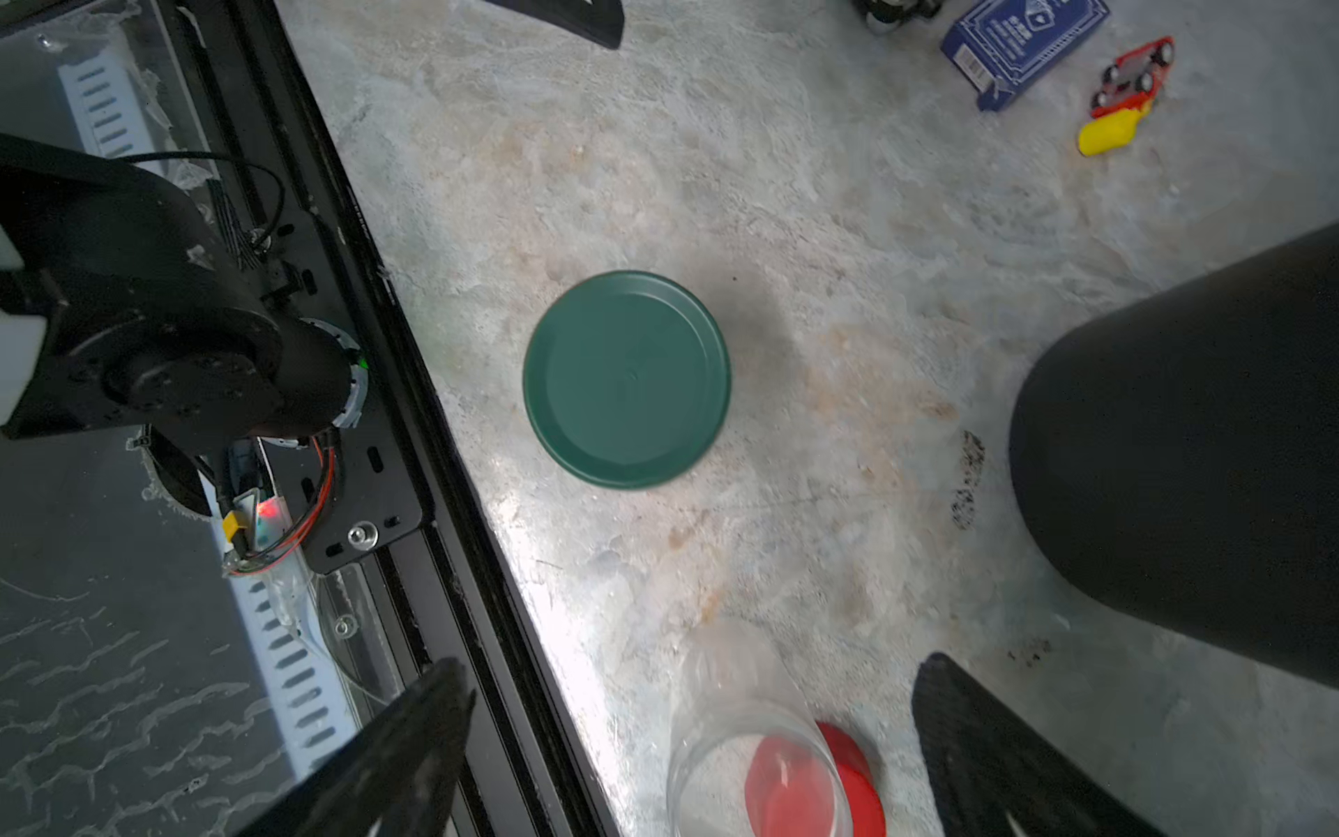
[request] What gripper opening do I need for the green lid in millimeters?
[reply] About 80mm.
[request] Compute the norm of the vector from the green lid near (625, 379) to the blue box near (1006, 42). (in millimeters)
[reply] About 336mm.
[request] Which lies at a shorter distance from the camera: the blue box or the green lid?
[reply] The green lid.
